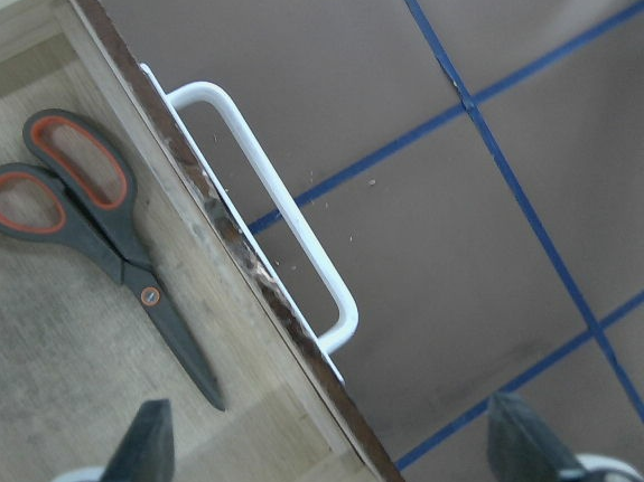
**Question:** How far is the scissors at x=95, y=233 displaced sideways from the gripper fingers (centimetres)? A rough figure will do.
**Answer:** Left: 12 cm.

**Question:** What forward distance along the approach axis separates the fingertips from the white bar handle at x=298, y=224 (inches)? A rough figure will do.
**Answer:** Roughly 5 in.

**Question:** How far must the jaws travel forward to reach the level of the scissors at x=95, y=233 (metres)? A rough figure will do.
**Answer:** Roughly 0.13 m.

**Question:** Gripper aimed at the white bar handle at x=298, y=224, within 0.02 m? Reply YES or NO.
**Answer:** NO.

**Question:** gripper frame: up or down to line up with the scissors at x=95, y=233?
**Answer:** Up.

